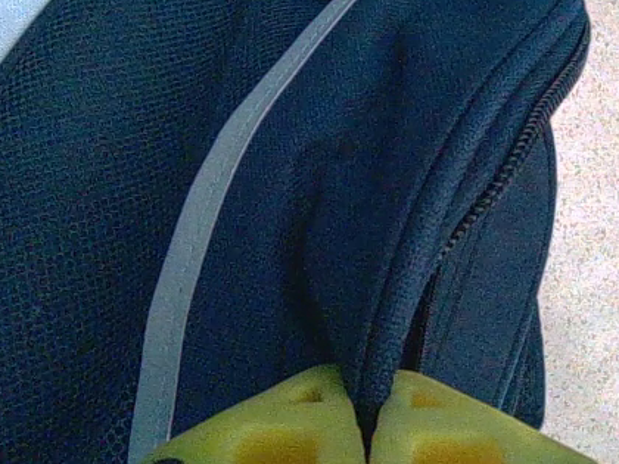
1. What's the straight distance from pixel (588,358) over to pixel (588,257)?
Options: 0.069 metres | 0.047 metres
0.069 metres
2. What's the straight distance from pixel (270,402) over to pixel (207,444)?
0.012 metres
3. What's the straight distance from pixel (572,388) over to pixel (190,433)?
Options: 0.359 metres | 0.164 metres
0.359 metres
